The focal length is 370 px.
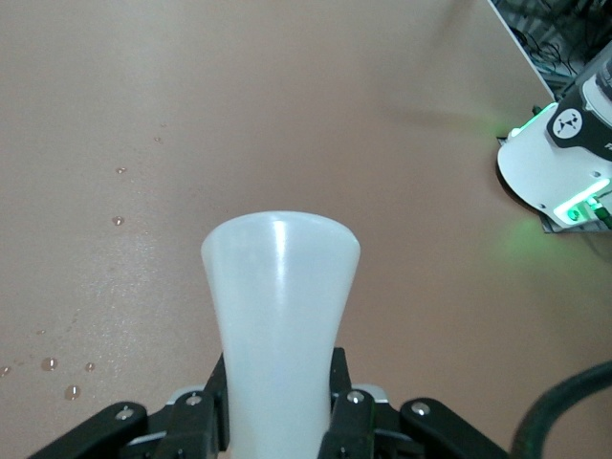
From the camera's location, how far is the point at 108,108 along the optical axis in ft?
1.471

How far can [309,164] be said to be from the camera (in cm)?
48.6

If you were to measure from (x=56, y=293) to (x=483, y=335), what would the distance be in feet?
1.463

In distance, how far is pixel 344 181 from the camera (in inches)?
19.20

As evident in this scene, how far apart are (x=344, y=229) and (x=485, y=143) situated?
21.78 inches

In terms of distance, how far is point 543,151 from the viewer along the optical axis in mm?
504

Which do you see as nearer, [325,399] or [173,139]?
[325,399]

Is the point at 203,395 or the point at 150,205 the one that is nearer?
the point at 203,395

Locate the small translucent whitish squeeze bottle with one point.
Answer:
(279, 326)

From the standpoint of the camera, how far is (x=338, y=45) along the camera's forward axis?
25.14 inches

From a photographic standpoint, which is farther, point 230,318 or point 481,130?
point 481,130

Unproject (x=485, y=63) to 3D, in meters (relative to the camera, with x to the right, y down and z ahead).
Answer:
(0.357, -0.338, 0.740)

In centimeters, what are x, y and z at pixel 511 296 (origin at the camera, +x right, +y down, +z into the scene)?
(25.6, 8.3, 46.5)

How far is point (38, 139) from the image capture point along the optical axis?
0.404 meters

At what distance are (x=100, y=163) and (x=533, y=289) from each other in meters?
0.551

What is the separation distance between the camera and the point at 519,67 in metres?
0.769

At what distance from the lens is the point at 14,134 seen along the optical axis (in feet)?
1.309

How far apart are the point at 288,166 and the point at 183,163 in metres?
0.128
